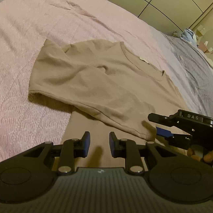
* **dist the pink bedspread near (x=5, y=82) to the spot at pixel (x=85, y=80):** 14.2 centimeters
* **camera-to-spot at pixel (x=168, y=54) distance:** 61.9 centimeters
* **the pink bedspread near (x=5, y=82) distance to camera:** 14.6 centimeters
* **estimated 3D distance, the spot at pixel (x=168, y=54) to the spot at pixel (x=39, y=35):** 67.3 centimeters
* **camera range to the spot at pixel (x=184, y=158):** 6.4 centimeters
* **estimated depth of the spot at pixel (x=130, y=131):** 21.8 centimeters
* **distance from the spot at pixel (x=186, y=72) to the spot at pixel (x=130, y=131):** 67.1 centimeters
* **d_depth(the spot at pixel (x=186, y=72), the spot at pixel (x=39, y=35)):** 40.5 centimeters
